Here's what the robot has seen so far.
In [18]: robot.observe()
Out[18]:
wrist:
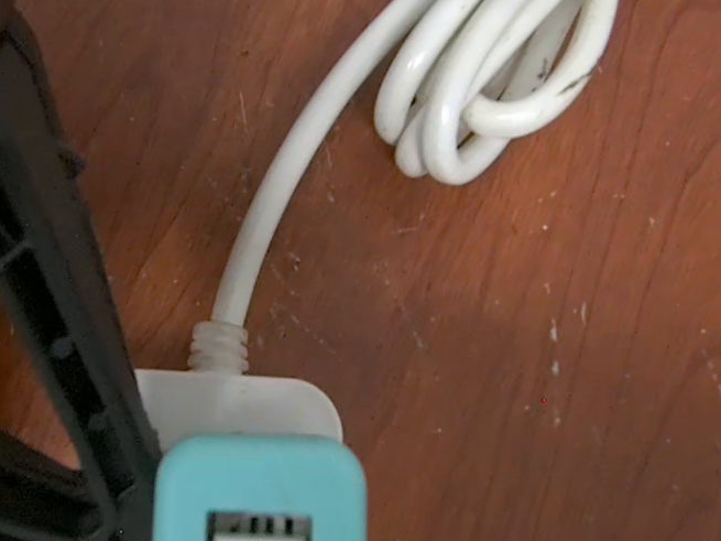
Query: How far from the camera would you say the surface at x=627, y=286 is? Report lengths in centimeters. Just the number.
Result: 19.1
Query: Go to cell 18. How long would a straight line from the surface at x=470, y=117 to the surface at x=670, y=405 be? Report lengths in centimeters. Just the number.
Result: 8.1
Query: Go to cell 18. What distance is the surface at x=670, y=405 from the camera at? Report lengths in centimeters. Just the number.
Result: 18.5
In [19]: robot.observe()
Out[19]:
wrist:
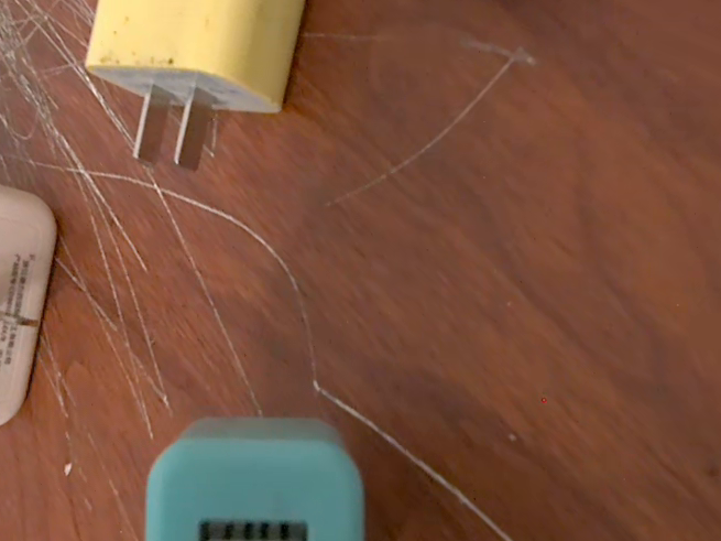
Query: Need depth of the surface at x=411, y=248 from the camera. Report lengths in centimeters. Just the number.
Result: 13.4
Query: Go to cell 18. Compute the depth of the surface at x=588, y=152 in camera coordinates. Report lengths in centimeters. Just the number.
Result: 19.9
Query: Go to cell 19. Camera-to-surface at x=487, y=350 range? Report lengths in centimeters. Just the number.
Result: 12.5
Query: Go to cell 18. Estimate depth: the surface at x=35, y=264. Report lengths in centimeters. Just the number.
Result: 7.9
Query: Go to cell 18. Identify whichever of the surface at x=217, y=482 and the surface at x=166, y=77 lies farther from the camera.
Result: surface at x=166, y=77
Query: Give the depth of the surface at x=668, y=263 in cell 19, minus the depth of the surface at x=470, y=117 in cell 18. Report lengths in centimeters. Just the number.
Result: -4.9
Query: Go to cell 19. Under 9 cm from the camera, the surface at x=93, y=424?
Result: No
